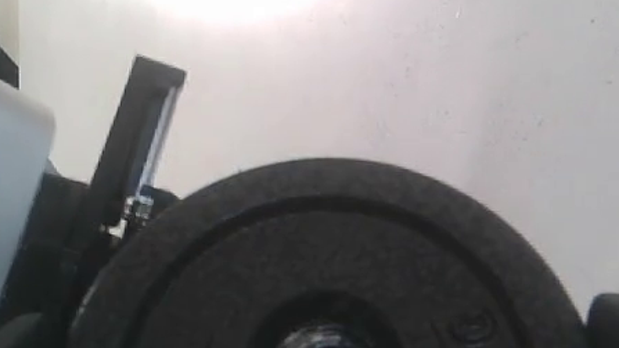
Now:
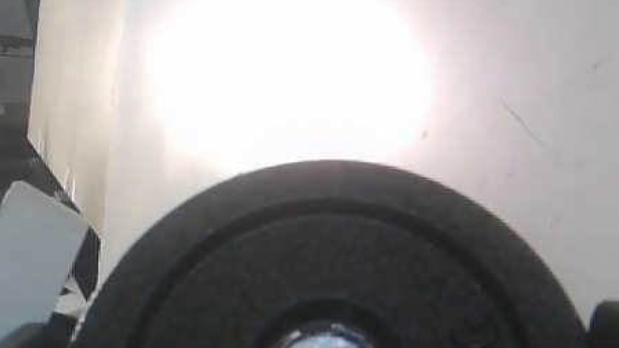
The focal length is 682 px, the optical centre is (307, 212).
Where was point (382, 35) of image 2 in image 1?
out of view
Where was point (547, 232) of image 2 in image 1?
[515, 49]
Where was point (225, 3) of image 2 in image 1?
out of view
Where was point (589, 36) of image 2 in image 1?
out of view
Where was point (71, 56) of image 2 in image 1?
out of view
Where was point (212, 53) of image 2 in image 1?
out of view
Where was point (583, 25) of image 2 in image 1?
out of view
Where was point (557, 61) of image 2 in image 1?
out of view
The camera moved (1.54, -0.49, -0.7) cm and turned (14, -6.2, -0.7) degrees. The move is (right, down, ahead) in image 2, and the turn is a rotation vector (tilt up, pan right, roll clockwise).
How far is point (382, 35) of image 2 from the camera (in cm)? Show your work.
In image 1: out of view, so can't triangulate
Depth by eye ≈ 39.4 cm
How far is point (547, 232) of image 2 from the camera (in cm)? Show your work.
In image 1: (515, 49)
Lens distortion: small
With the camera's turn undone = (515, 49) rotated by (-14, 6.2, 0.7) degrees = (593, 219)
Shift in x = 593 − 547 = 46 px
Pixels from centre = 593 − 307 = 286 px
Depth = (focal length × move right − pixels from centre × move ahead) ÷ shift = (682 × 1.54 − 286 × (-0.7)) ÷ 46 = (1050.28 − (-200.2)) ÷ 46 = 1250.48 ÷ 46 = 27.2 cm
